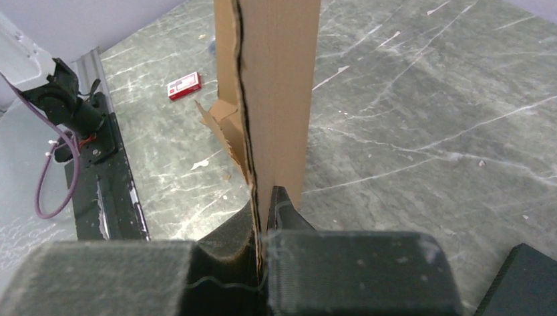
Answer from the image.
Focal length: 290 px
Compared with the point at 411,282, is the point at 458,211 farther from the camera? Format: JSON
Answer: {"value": true}
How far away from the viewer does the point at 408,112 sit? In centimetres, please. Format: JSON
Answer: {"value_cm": 43.1}
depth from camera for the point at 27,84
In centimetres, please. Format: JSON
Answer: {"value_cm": 47.0}
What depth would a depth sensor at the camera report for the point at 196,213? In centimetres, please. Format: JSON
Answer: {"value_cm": 45.2}
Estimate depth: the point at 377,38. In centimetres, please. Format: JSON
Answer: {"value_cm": 51.9}
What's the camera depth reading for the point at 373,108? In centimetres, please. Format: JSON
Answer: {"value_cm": 45.2}
